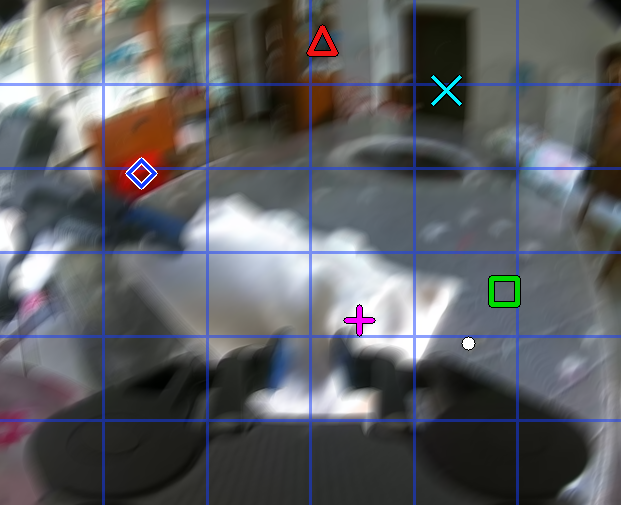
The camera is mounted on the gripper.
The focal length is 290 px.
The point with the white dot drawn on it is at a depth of 7 in.
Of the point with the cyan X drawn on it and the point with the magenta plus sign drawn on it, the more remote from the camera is the point with the cyan X drawn on it.
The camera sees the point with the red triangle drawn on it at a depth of 117 in.
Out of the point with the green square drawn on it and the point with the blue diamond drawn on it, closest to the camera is the point with the green square drawn on it.
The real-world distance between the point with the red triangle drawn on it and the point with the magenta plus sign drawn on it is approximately 164 in.
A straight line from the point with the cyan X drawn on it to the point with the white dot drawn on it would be 184 in long.
